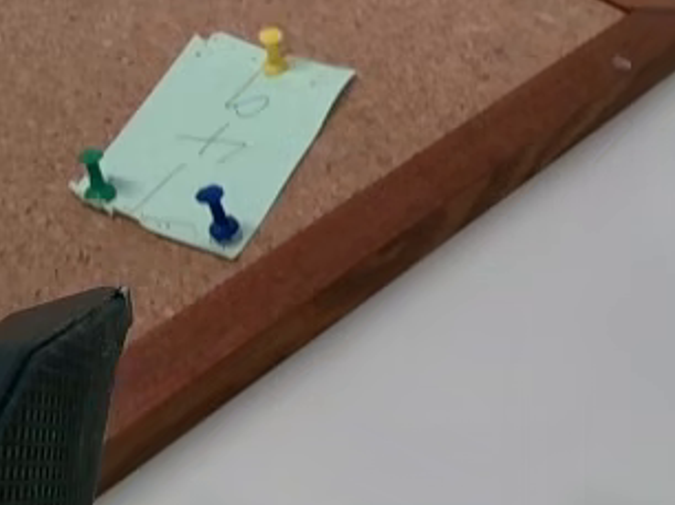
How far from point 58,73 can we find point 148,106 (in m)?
0.034

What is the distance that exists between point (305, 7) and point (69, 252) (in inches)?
4.53

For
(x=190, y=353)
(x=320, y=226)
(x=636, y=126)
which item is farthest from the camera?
(x=636, y=126)

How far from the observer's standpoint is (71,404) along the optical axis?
85mm

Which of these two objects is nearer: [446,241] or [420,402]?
[420,402]

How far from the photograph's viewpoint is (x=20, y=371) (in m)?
0.074

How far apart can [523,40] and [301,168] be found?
0.280 feet

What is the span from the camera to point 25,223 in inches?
8.42

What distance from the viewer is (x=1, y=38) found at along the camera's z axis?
0.869 ft

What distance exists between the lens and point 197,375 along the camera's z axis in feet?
0.597

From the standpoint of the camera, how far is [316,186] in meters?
0.221

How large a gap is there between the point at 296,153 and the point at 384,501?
9.3 cm

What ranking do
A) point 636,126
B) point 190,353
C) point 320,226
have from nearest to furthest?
point 190,353, point 320,226, point 636,126

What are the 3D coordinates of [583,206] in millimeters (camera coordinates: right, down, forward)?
(65, -12, 231)

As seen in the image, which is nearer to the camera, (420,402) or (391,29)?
(420,402)

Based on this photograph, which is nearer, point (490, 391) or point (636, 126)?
point (490, 391)

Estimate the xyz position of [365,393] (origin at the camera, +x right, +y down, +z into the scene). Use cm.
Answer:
(0.6, 3.1, 19.3)

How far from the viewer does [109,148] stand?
0.230 meters

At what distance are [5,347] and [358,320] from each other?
0.432 feet

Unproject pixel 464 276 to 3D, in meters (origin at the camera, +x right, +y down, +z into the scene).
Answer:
(0.031, 0.006, 0.215)

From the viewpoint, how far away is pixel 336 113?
0.787 ft

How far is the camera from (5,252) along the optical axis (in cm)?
20.8

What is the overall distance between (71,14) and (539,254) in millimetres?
164
